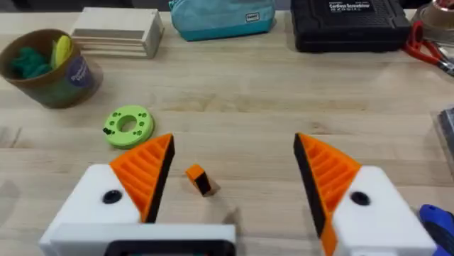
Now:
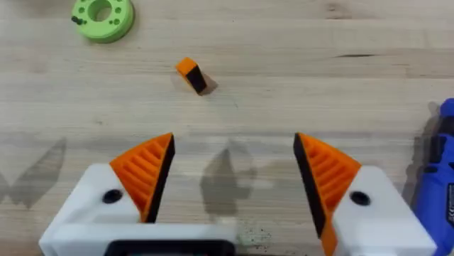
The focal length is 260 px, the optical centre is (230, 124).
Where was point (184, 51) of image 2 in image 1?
[192, 157]
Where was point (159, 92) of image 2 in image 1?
[168, 193]
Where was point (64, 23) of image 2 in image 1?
[96, 133]
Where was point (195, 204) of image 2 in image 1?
out of view
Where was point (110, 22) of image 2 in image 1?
[134, 133]
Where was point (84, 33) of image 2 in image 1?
[110, 141]
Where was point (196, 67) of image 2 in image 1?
[203, 173]
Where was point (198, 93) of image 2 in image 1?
[203, 194]
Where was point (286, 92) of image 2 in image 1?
[281, 195]
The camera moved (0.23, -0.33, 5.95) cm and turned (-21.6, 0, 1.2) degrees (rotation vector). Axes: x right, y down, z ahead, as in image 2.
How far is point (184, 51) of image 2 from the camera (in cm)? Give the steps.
In image 1: (192, 157)
Lens distortion: small
Corrected for the turn = (192, 157) rotated by (21.6, 0, -1.2) degrees = (191, 58)
Shift in x = 191 - 184 = 7 px, too small to triangulate
Depth ~ 39.6 cm
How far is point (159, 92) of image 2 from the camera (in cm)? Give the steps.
In image 1: (168, 193)
Lens distortion: small
Corrected for the turn = (168, 193) rotated by (21.6, 0, -1.2) degrees = (170, 95)
Shift in x = 170 - 159 = 11 px
Pixels from centre = 170 - 230 = -60 px
Depth = (focal length * move right - pixels from centre * move ahead) / shift = (260 * 0.23 - (-60) * 5.95) / 11 = (59.8 - (-357)) / 11 = 416.8 / 11 = 37.9 cm
